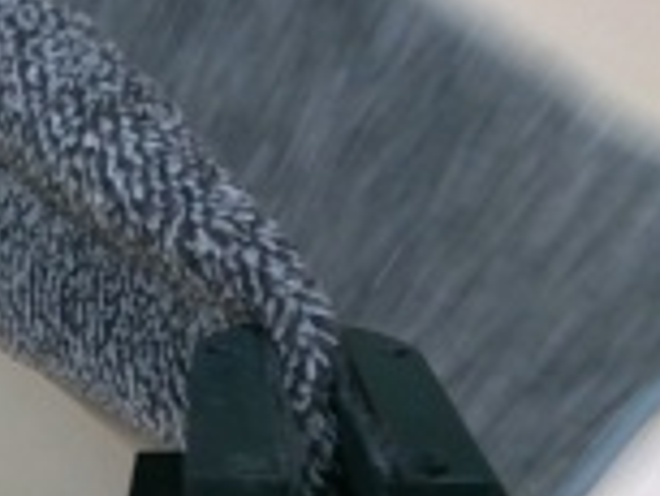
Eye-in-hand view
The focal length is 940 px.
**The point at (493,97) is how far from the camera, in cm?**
24.7 centimetres

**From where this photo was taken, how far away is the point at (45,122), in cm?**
14.1 centimetres

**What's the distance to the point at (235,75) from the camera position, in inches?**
9.5 inches

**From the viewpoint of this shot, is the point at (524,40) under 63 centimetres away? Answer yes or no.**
yes

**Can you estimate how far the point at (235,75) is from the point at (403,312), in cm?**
7.8 centimetres

